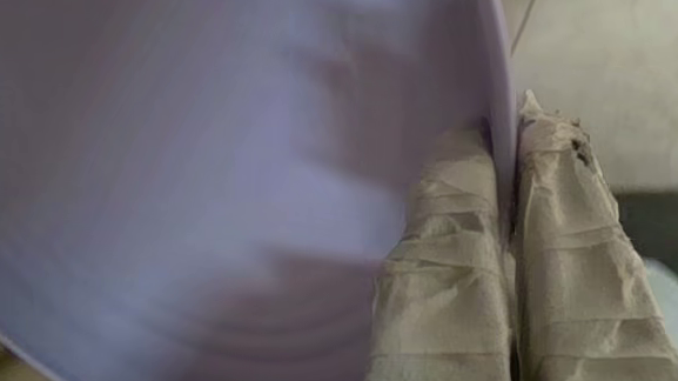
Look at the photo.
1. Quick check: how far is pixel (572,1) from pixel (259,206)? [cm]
About 50.0cm
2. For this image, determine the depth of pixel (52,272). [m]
About 0.205m
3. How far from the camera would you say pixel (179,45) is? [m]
About 0.179m
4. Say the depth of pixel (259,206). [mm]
About 188mm
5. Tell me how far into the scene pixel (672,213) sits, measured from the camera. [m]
About 0.524m
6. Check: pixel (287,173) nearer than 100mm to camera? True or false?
False
